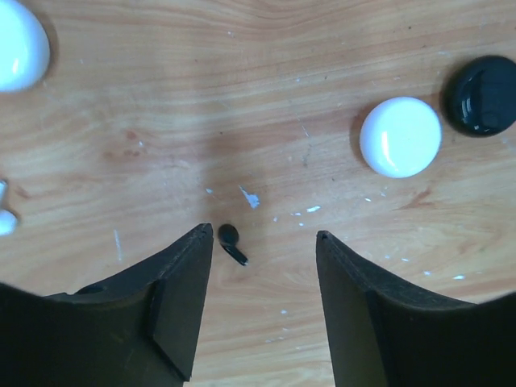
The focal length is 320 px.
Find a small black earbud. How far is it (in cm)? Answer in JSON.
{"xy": [228, 235], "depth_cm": 20.6}
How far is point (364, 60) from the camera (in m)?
0.195
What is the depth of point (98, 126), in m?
0.191
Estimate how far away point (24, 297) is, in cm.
4.0
